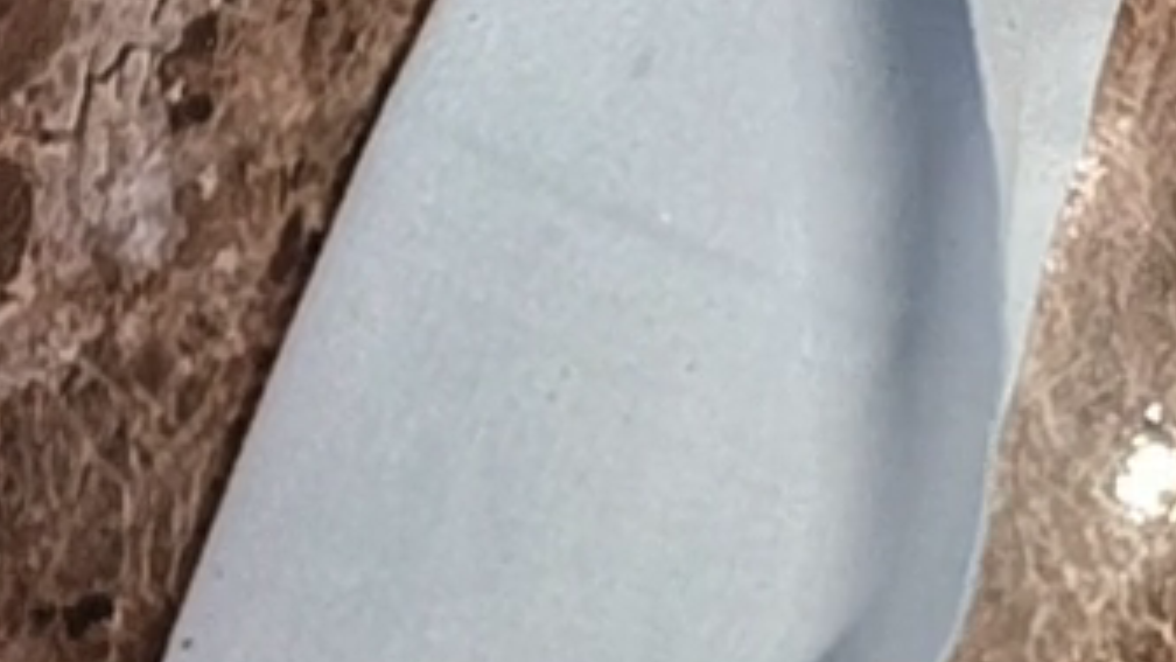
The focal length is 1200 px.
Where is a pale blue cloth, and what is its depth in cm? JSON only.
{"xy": [582, 583], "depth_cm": 10.3}
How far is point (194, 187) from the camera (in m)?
0.103
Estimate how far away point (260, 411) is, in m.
0.100
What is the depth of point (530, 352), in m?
0.104
